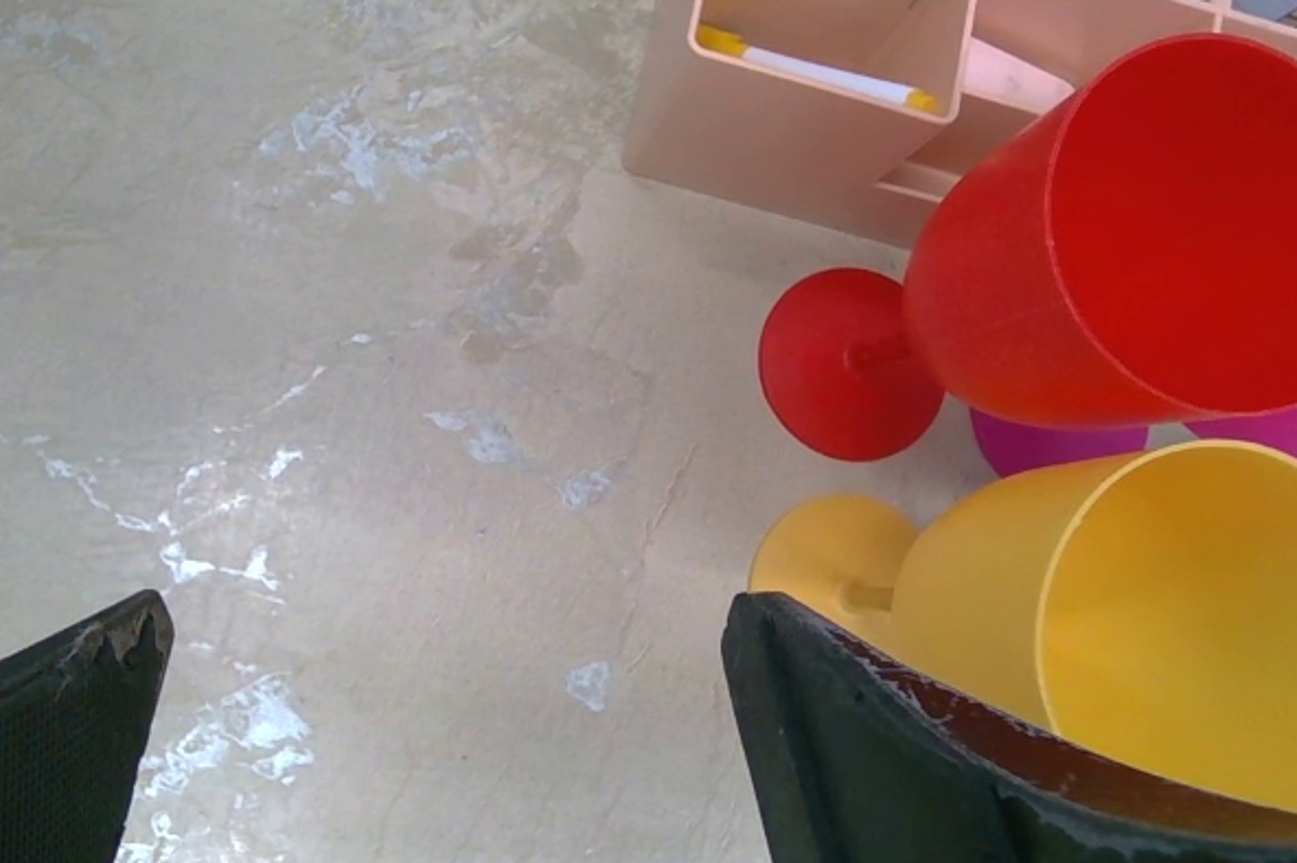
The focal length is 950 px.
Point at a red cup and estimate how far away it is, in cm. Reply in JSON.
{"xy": [1155, 259], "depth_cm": 24.2}
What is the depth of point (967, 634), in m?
0.201
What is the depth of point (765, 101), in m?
0.287
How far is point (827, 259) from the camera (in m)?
0.362
